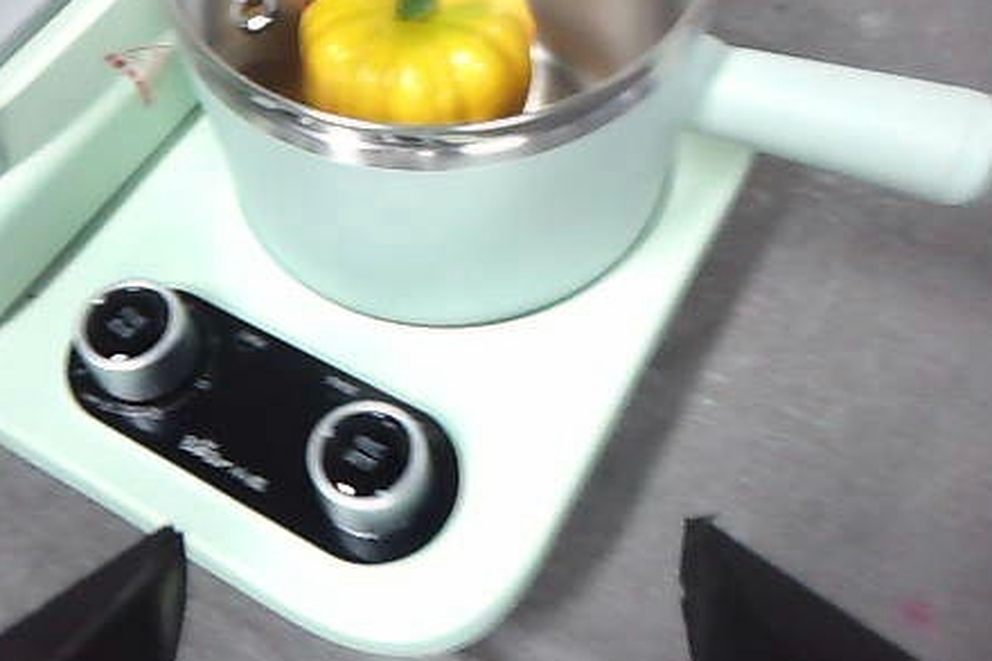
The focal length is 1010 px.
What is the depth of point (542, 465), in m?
0.298
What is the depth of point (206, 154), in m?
0.365
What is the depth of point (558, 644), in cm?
32.6
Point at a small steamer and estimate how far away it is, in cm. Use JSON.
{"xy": [456, 213], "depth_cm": 27.4}
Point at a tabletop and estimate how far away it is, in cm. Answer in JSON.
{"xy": [954, 452], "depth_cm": 35.3}
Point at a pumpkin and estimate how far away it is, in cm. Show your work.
Position in the image: (418, 32)
Edge pixels: (298, 27), (534, 42)
Span in the image = √((534 - 298)² + (42 - 27)²) = 236 px
Actual span ≈ 7.7 cm
Depth = focal length × actual span / span in the image = 1010 × 7.7 / 236 = 33.0 cm
